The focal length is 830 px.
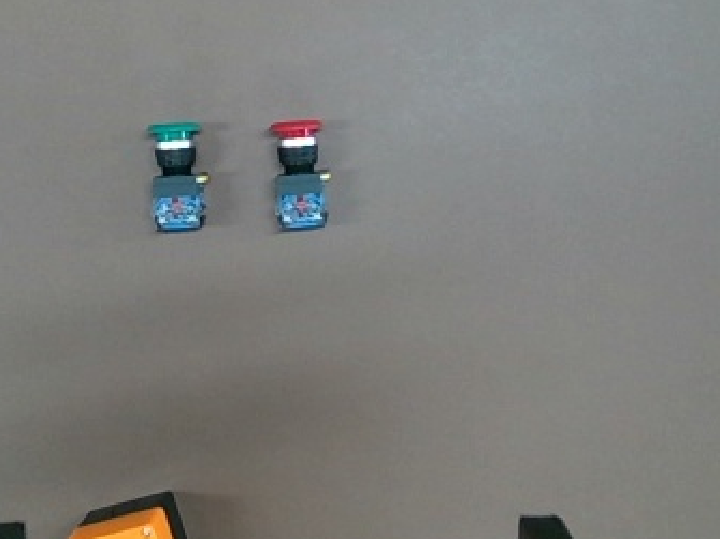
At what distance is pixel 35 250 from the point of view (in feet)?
2.075

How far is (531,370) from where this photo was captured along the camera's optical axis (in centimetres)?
64.1

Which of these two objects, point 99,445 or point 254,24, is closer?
point 254,24

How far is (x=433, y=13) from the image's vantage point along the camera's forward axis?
23.82 inches

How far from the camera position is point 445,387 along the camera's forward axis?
0.644m

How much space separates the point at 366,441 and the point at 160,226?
228mm

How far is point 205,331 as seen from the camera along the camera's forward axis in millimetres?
640

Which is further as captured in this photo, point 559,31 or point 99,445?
point 99,445

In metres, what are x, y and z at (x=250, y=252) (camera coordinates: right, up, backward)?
(-0.084, 0.014, -0.631)

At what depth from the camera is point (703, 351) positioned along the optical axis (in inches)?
25.12

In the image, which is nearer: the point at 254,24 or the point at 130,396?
the point at 254,24

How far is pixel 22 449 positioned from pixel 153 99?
0.970 feet

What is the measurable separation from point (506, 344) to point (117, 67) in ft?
1.183

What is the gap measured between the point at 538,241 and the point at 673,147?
0.121 m

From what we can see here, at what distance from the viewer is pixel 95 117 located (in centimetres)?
61.8

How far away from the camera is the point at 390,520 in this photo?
0.659 metres

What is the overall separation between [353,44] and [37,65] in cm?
23.9

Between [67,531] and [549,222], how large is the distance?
0.449 metres

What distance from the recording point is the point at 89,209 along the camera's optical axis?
2.060 ft

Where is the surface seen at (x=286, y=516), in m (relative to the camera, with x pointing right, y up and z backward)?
(-0.058, -0.193, -0.659)

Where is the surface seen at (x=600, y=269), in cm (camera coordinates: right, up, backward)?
(18.0, 0.1, -63.0)
